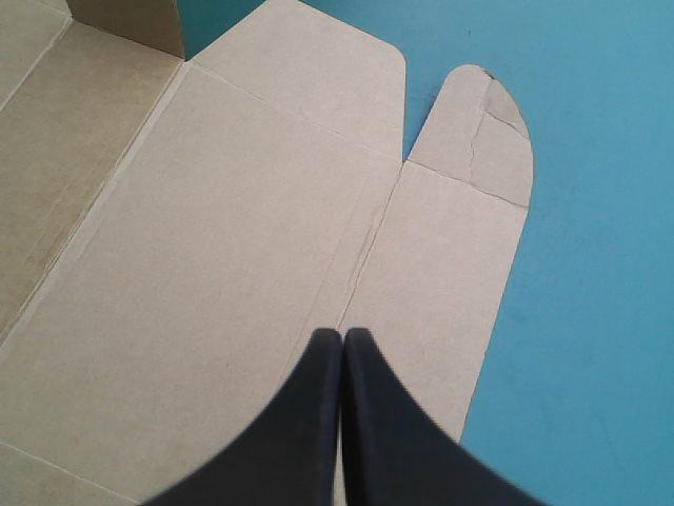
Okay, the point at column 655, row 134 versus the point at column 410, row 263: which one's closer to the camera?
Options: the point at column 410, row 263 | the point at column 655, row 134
the point at column 410, row 263
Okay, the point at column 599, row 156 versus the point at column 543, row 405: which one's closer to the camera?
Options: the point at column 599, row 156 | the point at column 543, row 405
the point at column 543, row 405
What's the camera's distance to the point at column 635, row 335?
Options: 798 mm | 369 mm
369 mm
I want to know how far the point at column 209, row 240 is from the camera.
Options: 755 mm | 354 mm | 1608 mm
354 mm
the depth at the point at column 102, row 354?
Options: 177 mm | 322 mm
322 mm
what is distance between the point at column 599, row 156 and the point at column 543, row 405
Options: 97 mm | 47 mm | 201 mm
201 mm
